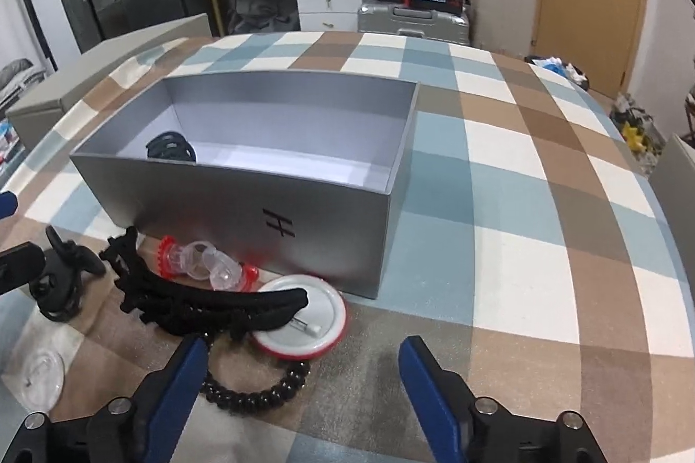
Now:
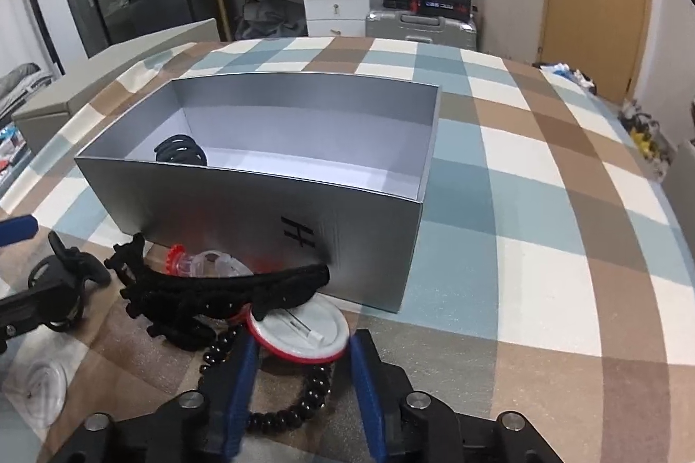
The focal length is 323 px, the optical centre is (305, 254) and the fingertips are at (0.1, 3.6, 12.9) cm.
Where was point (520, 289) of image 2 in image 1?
[498, 278]
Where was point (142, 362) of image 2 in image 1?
[135, 347]
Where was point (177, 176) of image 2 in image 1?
[166, 173]
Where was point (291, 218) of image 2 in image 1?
[272, 210]
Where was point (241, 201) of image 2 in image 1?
[227, 194]
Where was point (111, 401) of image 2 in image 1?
[107, 385]
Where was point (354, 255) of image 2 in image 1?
[331, 245]
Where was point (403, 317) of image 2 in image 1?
[380, 303]
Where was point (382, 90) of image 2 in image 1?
[362, 88]
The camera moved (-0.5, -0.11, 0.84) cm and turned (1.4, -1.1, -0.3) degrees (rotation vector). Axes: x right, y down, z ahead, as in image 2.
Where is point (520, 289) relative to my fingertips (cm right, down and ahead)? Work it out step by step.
In image 1: (498, 278)
Lens distortion: too large to triangulate
Estimated depth ≈ 13.2 cm
Right of the camera ≈ 10.5 cm
Down from the camera ≈ 1.7 cm
From the fingertips = (right, down, depth) - fingertips = (10.5, 1.7, 13.2) - (0.1, 3.6, 12.9) = (10.4, -1.9, 0.3) cm
Between the fingers? no
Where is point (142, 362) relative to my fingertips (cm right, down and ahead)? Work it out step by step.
In image 1: (135, 347)
Lens distortion: too large to triangulate
Estimated depth ≈ 13.3 cm
Right of the camera ≈ -7.7 cm
Down from the camera ≈ 5.1 cm
From the fingertips = (right, down, depth) - fingertips = (-7.7, 5.1, 13.3) - (0.1, 3.6, 12.9) = (-7.8, 1.5, 0.4) cm
Between the fingers? no
